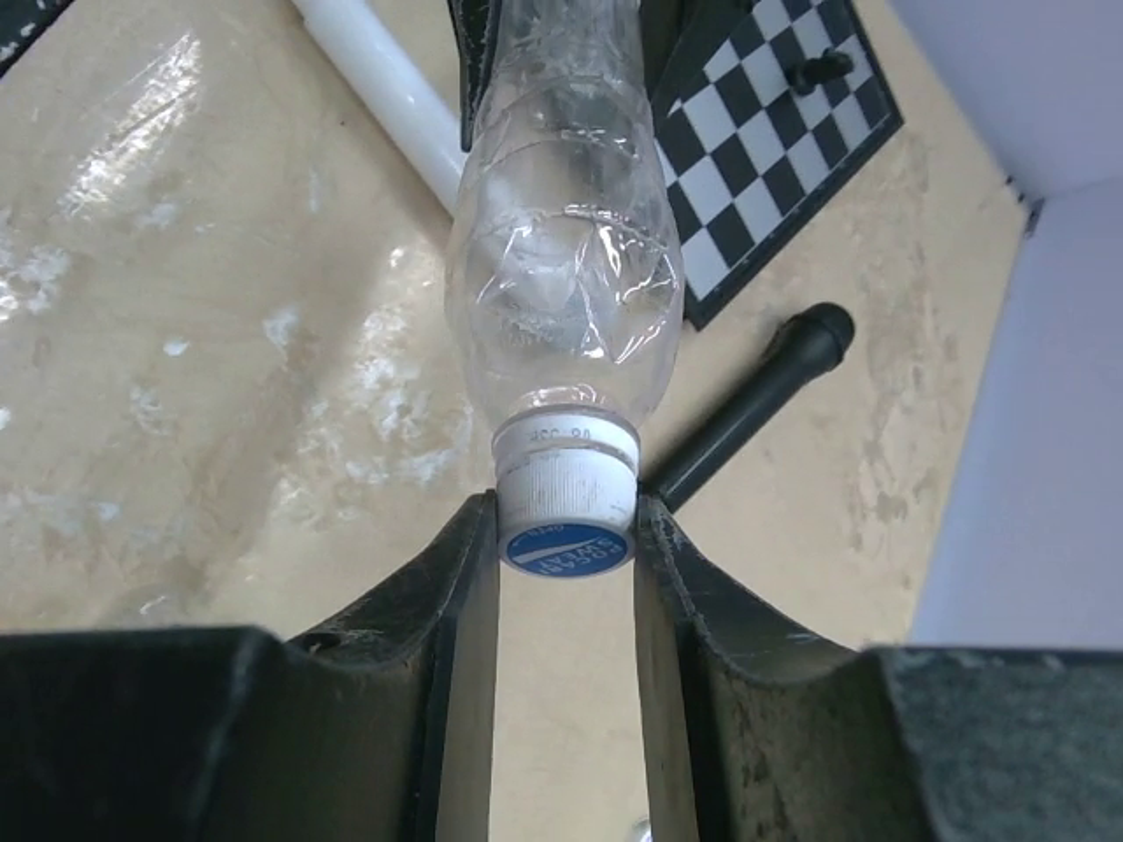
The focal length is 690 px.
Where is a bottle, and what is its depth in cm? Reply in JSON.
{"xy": [564, 285], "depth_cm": 14.5}
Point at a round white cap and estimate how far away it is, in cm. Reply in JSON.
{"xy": [567, 465], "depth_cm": 13.3}
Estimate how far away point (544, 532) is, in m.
0.132
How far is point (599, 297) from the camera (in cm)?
14.7
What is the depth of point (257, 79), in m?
0.330
